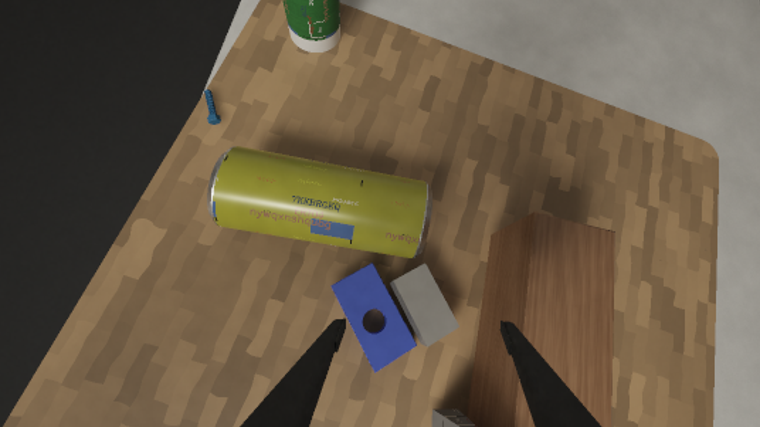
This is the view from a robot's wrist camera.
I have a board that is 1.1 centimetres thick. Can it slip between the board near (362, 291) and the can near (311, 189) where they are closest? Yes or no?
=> No.
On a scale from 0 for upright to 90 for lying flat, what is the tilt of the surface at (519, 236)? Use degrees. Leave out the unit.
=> 0
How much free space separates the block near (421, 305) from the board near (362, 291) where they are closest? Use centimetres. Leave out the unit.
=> 0.4
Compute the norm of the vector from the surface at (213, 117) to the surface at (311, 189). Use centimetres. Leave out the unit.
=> 11.3
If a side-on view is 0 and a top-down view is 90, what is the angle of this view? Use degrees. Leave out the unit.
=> 75
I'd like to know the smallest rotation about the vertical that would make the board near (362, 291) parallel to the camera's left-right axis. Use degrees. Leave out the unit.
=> 61
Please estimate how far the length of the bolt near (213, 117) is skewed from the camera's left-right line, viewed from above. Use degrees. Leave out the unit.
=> 72
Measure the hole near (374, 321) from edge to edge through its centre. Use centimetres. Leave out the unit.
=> 1.6
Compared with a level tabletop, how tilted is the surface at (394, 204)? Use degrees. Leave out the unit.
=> 0
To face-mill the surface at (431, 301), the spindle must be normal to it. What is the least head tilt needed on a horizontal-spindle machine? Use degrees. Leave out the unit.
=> 90
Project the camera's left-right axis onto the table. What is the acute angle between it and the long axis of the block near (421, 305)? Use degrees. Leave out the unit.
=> 63
